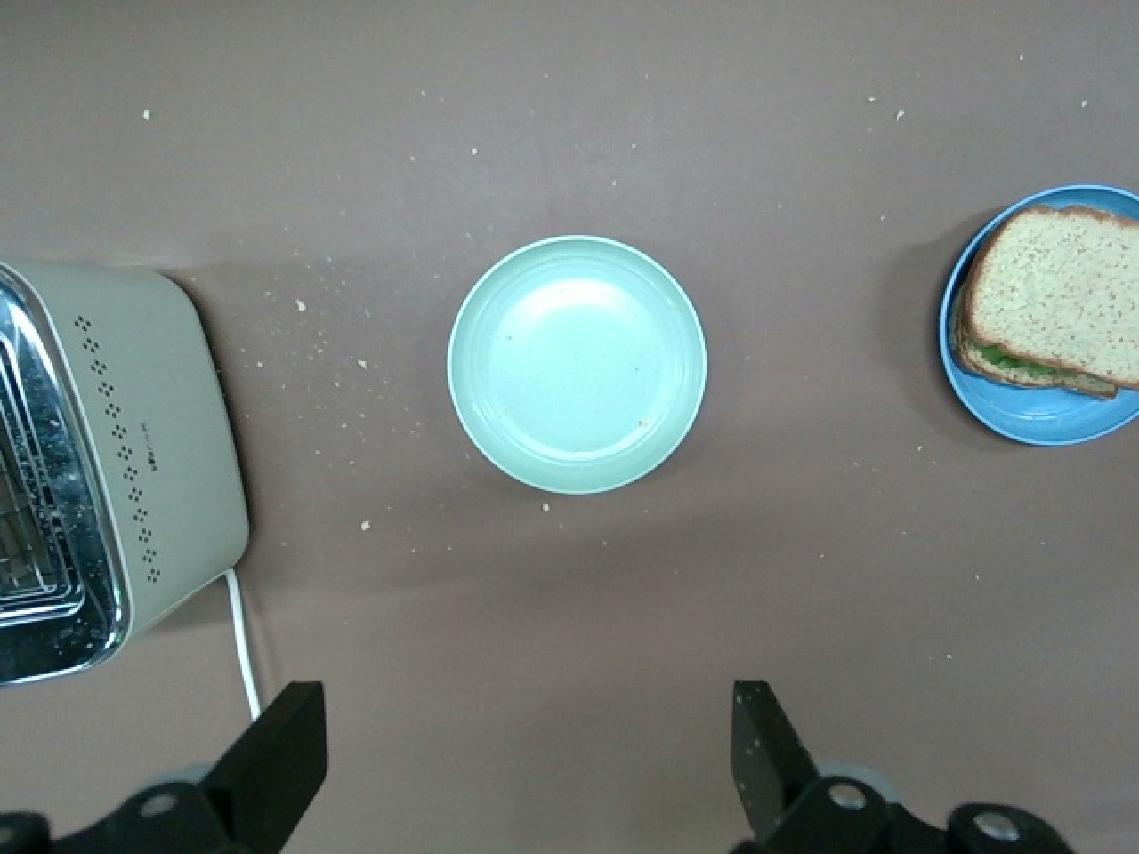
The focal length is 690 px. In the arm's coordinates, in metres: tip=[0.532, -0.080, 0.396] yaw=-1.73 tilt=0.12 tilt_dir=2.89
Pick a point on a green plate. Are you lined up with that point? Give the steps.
Green plate: pixel (579, 363)
Spot straight below the gripper: (567, 411)
Gap right in the picture ≈ 0.010 m
Gap up in the picture ≈ 0.038 m
Picture right, in the arm's axes = (cos(yaw), sin(yaw)) = (cos(-1.73), sin(-1.73)) = (-0.159, -0.987)
Picture up, in the arm's axes = (-sin(yaw), cos(yaw)) = (0.987, -0.159)
Move = gap right * picture right + gap up * picture up = 0.010 * (-0.159, -0.987) + 0.038 * (0.987, -0.159) = (0.036, -0.016) m
New position = tip + move = (0.532, -0.080) + (0.036, -0.016) = (0.568, -0.096) m
Distance to move = sqrt(0.036^2 + (-0.016)^2) = 0.039 m
Lined up (within 0.02 m)? 0.039 >= 0.02, so no
